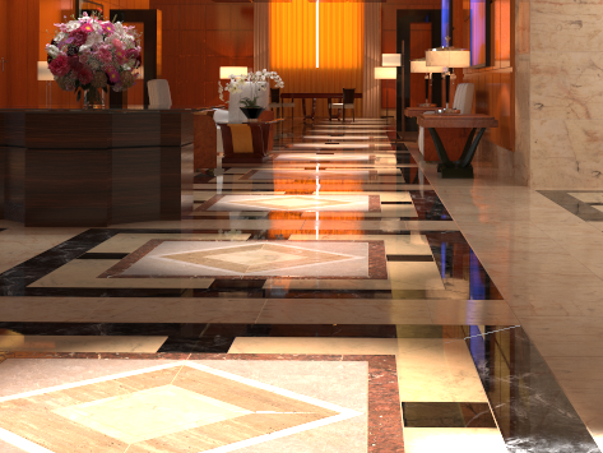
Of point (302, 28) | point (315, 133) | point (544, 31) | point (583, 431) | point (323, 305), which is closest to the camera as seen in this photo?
point (583, 431)

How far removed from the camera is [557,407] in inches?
125

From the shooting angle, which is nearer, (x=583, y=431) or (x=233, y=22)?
(x=583, y=431)

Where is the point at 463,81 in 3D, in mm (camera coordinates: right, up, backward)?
(2372, 2118, -16366)

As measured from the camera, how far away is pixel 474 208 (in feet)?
27.1

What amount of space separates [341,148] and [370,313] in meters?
12.0

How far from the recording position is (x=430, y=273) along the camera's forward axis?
5.39m

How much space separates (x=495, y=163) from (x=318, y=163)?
203cm

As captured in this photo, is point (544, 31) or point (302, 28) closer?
point (544, 31)

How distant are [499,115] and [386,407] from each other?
907cm

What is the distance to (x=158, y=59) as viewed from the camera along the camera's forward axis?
76.5ft

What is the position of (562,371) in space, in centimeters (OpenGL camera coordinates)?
(81, -44, -355)

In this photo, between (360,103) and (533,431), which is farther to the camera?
(360,103)

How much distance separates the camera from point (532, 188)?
9.91m

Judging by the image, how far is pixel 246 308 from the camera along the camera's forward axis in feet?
15.0

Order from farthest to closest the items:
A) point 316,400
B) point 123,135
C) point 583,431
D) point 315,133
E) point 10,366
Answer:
point 315,133 > point 123,135 > point 10,366 > point 316,400 > point 583,431

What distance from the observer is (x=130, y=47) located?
25.8 ft

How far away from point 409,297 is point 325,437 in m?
1.91

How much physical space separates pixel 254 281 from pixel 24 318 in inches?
45.6

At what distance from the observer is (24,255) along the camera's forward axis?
6.00 m

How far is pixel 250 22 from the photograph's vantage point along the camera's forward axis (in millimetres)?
34338

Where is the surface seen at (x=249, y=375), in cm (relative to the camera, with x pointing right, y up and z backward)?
(-16, -45, -353)

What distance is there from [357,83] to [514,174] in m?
23.5
